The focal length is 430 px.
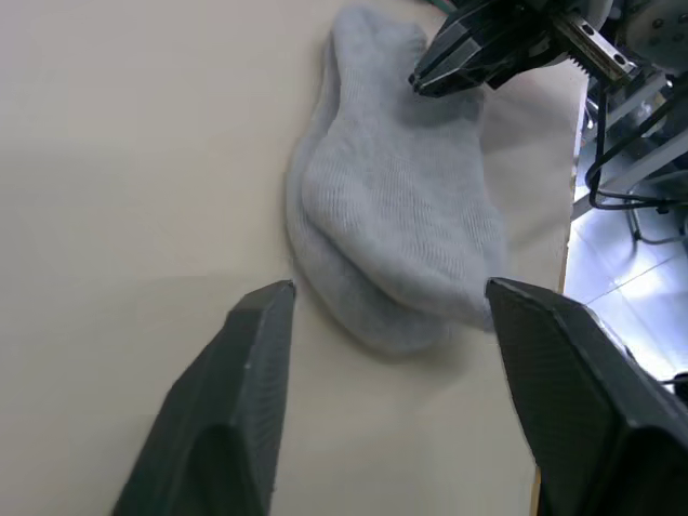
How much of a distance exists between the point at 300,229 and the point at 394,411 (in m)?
0.064

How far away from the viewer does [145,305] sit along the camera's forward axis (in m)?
0.112

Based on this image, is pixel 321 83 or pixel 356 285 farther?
pixel 321 83

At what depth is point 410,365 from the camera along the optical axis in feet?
0.444

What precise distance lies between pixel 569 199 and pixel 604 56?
0.081 metres

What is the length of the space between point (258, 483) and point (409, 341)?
3.30 inches

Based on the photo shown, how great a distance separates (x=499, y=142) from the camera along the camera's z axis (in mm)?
236

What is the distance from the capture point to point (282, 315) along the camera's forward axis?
0.282 feet

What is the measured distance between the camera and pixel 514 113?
263mm

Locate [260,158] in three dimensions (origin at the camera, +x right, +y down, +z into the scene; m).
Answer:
(-0.030, -0.036, 0.152)

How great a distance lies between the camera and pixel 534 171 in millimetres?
239

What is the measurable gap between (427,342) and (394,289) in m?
0.024

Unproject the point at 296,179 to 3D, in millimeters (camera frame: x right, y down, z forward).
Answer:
(-17, -28, 153)

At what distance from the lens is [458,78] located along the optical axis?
185 millimetres

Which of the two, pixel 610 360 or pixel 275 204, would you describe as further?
pixel 275 204

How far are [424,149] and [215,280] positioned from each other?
0.105 meters

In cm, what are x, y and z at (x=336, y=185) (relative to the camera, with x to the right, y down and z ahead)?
(-0.2, -2.5, 14.5)

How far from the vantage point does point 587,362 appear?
62 millimetres

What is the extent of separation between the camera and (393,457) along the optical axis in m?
0.119

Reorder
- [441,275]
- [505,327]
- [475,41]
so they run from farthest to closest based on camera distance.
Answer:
[475,41] → [441,275] → [505,327]

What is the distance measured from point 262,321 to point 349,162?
0.097 metres

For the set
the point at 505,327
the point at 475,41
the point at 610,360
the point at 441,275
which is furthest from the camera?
the point at 475,41
